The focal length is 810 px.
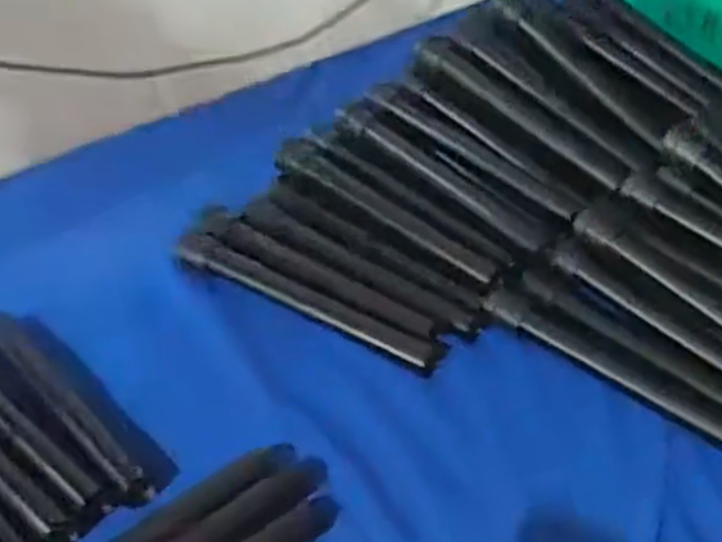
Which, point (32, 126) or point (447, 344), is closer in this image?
point (447, 344)

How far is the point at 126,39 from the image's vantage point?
1.164 m

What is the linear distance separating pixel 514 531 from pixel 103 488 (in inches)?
10.44

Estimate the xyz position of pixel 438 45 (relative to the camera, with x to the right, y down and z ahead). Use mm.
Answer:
(82, -211, 826)

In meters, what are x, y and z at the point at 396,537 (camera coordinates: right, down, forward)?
(0.023, 0.173, 0.513)

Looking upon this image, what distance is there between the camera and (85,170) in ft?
3.451

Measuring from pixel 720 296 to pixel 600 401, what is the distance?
0.130 m

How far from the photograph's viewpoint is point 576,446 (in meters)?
0.549

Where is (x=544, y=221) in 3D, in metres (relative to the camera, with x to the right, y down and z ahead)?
(0.154, -0.041, 0.675)

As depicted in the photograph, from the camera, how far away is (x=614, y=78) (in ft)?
2.532

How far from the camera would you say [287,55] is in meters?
1.318

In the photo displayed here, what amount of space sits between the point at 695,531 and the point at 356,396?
265 mm

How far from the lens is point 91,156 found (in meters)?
1.098

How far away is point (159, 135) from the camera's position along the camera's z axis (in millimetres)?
1097

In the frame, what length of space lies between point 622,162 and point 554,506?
32.0 centimetres

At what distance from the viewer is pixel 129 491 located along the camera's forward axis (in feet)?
1.814

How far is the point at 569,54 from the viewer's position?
2.632 feet

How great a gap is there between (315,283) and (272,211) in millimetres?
93

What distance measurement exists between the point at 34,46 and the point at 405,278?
0.621 m
